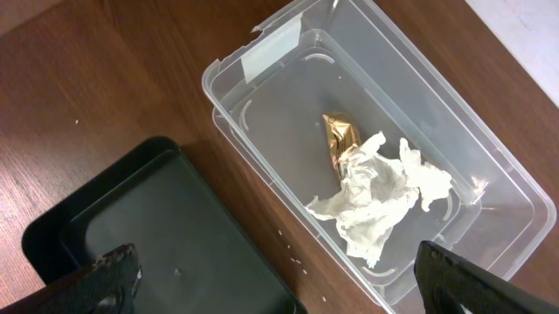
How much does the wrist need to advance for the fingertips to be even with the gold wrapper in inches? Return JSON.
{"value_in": 9.6}
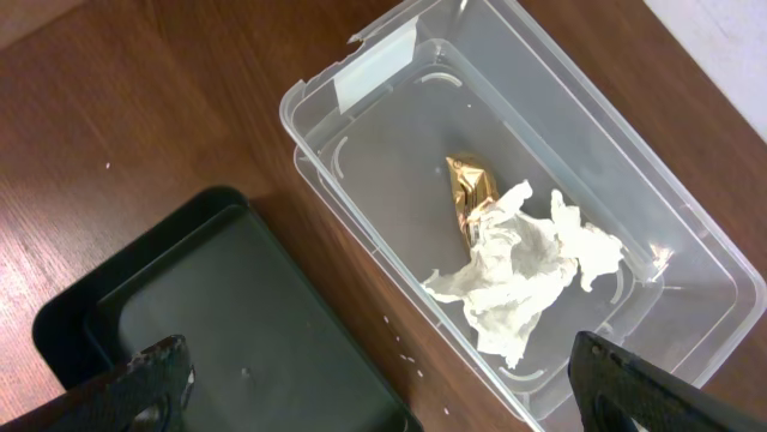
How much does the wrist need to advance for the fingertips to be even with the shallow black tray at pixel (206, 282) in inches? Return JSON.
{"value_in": 8.1}
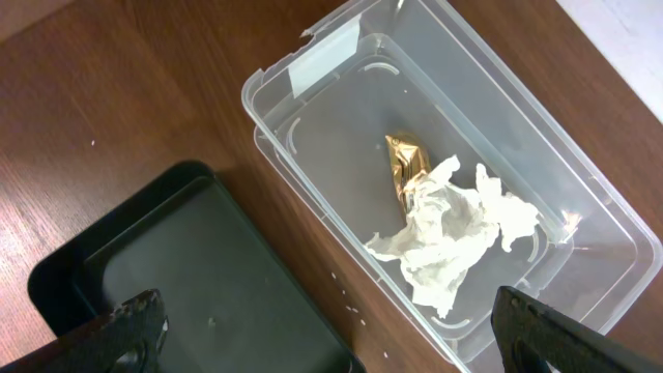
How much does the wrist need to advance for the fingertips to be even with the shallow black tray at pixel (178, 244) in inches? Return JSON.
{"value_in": 8.1}
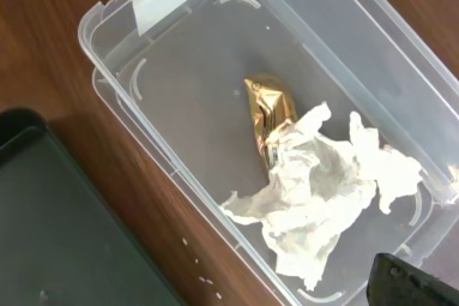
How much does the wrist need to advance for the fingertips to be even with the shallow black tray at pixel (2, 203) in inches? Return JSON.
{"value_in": 8.1}
